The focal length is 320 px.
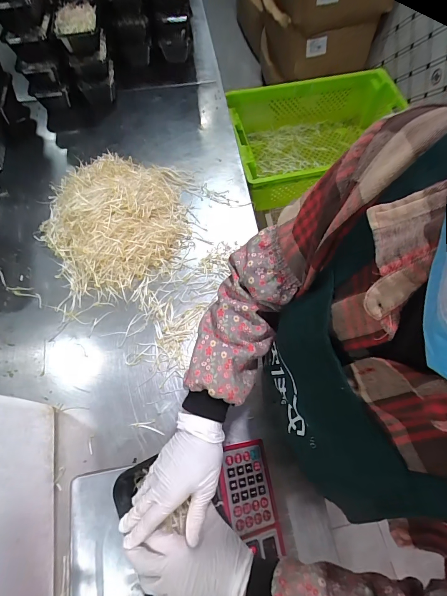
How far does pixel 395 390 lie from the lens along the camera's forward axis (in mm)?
267

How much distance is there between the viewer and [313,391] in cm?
35.2

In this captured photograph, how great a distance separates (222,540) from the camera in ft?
1.23

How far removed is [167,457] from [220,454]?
0.07 metres

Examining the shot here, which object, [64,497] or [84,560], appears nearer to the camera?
[84,560]

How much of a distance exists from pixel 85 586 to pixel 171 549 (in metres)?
0.18

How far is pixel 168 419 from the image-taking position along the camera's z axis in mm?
618

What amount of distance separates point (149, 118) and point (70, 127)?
26.7 cm

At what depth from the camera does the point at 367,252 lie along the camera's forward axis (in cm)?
27.5

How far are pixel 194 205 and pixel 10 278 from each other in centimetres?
47.6

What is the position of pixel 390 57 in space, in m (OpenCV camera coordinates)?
(0.923, -1.330, 1.765)

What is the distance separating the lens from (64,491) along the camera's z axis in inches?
22.66

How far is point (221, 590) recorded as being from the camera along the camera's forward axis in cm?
34.7

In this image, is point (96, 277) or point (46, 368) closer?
point (46, 368)

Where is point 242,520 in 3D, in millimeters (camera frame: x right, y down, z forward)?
(29, 345, 496)

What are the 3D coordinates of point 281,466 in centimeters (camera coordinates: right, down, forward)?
(10.5, 30.6, 57.9)

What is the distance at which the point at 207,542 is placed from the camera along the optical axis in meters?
0.37

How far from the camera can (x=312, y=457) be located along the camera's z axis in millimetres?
374

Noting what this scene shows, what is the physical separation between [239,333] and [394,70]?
204.6 cm

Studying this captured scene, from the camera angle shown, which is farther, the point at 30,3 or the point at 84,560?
the point at 30,3

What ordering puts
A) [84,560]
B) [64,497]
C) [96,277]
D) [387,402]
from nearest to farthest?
[387,402]
[84,560]
[64,497]
[96,277]

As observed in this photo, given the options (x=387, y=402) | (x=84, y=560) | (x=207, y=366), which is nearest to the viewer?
(x=387, y=402)

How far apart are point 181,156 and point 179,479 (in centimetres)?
82.3
